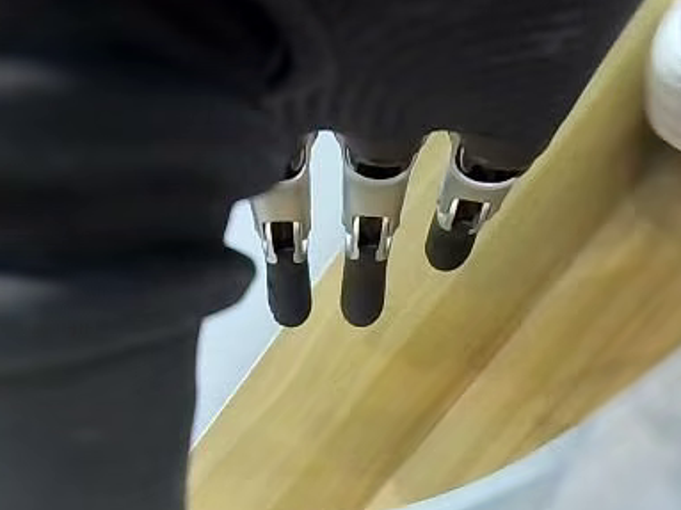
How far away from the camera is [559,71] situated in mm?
71

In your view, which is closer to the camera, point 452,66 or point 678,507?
point 452,66

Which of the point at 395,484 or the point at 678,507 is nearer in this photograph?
the point at 678,507

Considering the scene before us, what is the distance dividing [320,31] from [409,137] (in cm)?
2.7

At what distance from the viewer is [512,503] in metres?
0.132

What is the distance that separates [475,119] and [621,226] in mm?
136

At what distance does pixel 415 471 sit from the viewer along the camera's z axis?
0.199 meters

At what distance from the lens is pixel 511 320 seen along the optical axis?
0.198 m

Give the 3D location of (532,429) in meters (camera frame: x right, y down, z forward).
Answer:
(0.062, 0.056, 0.169)

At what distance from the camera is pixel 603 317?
0.174m

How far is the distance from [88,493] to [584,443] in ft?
0.411

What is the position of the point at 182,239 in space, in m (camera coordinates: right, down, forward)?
(-0.015, -0.002, 0.053)

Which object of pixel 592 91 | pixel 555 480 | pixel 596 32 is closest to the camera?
pixel 596 32

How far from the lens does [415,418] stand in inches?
7.89

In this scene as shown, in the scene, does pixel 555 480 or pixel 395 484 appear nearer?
pixel 555 480

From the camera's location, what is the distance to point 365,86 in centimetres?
6.8

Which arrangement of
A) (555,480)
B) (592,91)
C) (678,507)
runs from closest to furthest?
(678,507) → (555,480) → (592,91)

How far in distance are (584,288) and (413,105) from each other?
14.2 cm

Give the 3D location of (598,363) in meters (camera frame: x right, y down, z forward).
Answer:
(0.079, 0.033, 0.163)

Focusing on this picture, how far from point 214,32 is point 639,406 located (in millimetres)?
132

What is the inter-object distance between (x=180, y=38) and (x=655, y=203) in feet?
0.587

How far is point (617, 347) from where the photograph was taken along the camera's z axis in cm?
16.0

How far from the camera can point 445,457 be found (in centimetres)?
19.2
